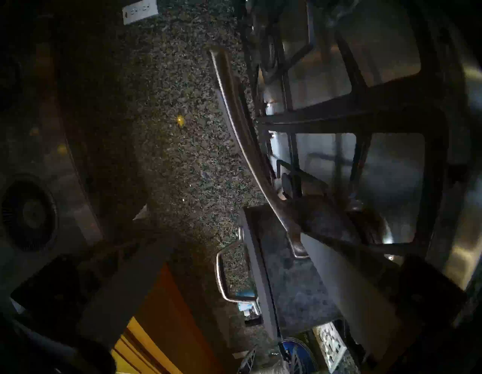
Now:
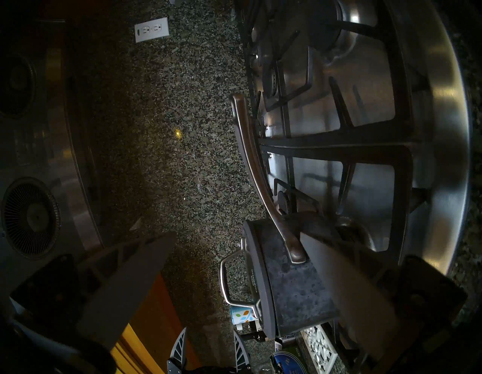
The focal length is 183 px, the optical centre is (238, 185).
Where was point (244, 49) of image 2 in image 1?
[239, 21]
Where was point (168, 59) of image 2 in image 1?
[158, 39]
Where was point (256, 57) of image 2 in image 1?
[252, 28]
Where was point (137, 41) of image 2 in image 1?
[125, 23]
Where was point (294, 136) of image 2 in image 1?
[297, 109]
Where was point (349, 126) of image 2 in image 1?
[363, 87]
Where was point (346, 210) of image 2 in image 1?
[359, 193]
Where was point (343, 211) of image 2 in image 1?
[356, 194]
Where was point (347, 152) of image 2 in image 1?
[361, 121]
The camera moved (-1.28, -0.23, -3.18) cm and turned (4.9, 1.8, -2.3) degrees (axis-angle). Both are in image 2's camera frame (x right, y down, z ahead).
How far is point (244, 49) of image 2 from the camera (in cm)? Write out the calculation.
Match in image 1: (239, 21)
Lens distortion: too large to triangulate
Estimated depth ~ 48.3 cm
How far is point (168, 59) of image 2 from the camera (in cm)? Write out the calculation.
Match in image 1: (158, 39)
Lens distortion: too large to triangulate
Estimated depth ~ 52.9 cm
